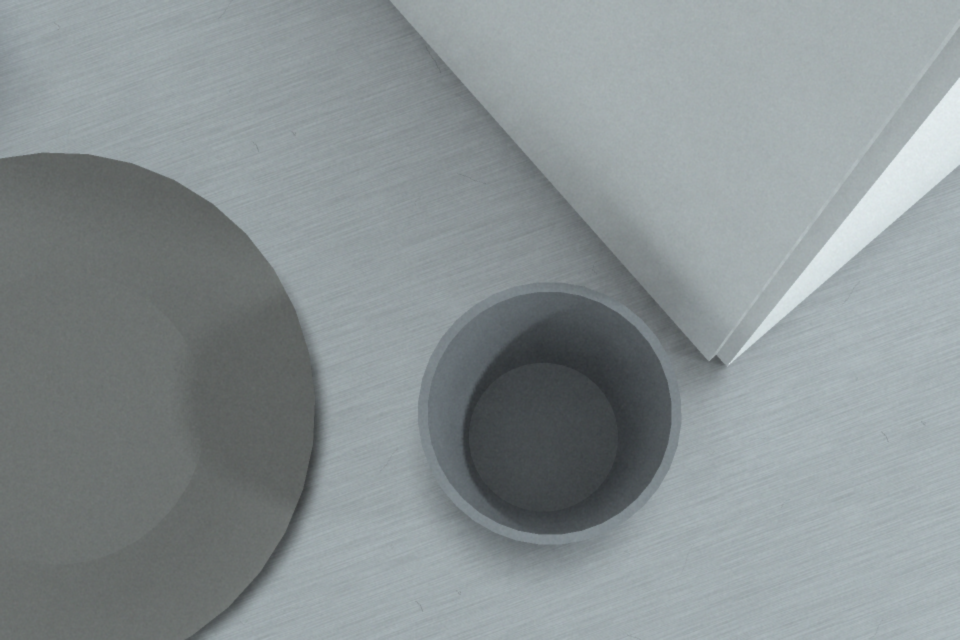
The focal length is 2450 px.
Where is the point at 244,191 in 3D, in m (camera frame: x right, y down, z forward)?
(-0.082, -0.045, 0.851)

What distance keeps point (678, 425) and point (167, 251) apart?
0.640 feet

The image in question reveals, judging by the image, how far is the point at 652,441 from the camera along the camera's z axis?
77.7cm

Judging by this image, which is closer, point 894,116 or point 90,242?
point 894,116

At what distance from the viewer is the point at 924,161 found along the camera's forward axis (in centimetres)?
61.6

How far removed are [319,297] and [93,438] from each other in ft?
0.298

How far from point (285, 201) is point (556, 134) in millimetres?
120

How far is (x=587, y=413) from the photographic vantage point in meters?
0.836

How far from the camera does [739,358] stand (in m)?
0.842

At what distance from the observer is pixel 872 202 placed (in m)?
0.595

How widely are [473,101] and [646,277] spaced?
3.54 inches

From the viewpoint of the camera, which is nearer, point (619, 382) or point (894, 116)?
point (894, 116)

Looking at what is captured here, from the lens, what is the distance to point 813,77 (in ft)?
1.609

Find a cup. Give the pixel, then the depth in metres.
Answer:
(549, 413), 0.836 metres

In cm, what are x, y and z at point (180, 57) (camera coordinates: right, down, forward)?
(-10.5, -9.2, 85.8)

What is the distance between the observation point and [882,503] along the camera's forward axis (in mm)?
835

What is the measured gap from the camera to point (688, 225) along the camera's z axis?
0.703 metres

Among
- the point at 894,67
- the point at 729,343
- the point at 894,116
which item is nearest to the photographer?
the point at 894,67
